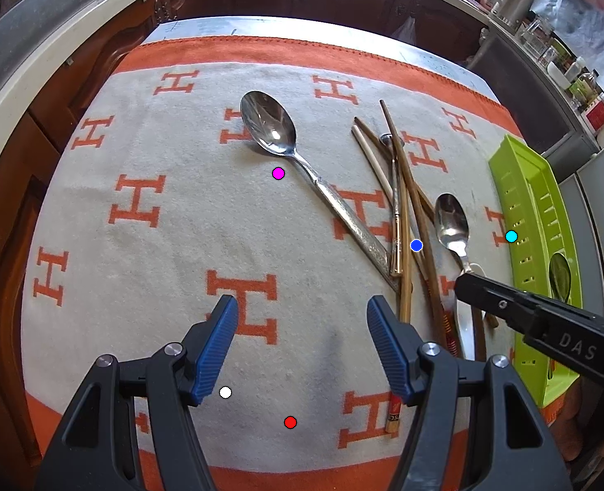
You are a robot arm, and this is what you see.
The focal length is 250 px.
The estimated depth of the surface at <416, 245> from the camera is 18.4 centimeters.
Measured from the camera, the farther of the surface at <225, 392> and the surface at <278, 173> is the surface at <278, 173>.
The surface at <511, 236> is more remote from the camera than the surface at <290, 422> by 7.0 centimeters.
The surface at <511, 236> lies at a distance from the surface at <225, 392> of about 29.9 centimeters.
